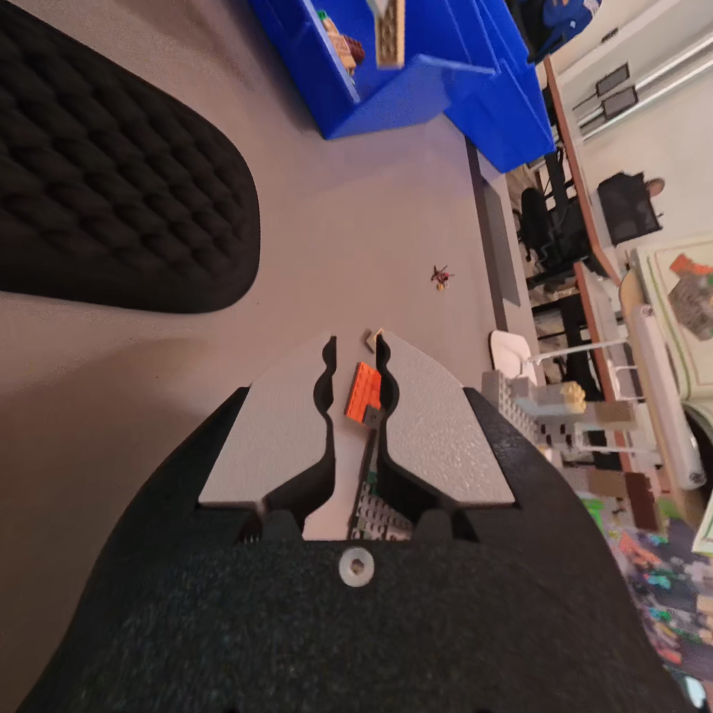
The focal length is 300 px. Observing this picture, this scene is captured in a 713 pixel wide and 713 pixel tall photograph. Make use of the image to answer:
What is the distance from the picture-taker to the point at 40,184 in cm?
12.4

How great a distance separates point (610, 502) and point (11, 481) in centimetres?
30.2

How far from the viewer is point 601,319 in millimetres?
1561

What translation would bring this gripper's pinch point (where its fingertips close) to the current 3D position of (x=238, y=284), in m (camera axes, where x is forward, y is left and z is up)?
(0.035, 0.071, 0.035)

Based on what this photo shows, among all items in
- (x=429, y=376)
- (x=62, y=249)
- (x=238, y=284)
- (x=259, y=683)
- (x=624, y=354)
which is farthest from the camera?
(x=624, y=354)

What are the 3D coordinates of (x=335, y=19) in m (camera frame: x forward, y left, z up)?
(0.334, 0.023, 0.376)

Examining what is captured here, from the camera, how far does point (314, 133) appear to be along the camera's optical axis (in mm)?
275

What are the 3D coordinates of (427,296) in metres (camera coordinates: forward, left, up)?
(0.352, -0.084, 0.071)

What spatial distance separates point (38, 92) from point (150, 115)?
0.044 metres

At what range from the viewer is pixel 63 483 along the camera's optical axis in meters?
0.124

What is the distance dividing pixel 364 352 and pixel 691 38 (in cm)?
605.2

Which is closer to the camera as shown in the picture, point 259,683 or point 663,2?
point 259,683

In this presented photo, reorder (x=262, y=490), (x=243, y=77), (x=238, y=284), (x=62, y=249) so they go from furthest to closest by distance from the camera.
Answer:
(x=243, y=77)
(x=238, y=284)
(x=62, y=249)
(x=262, y=490)

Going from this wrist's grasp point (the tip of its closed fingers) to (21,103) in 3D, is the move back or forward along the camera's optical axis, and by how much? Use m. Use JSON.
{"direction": "back", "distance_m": 0.018}

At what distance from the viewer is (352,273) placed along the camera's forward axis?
272mm

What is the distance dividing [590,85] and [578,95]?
0.449 ft

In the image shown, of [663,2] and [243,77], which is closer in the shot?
[243,77]

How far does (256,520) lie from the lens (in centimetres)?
6.3

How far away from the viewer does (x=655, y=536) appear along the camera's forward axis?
1.328 feet

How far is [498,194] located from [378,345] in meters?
0.674

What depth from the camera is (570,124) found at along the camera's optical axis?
1667mm

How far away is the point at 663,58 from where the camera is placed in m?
3.549

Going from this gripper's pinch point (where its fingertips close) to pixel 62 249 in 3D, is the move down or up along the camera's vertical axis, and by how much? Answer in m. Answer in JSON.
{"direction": "up", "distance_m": 0.036}

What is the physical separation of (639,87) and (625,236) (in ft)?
11.092

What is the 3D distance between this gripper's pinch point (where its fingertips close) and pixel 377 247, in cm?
19.3

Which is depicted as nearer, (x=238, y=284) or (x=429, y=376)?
(x=429, y=376)

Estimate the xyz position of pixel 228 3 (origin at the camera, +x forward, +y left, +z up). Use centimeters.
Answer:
(23.6, 10.1, 27.9)
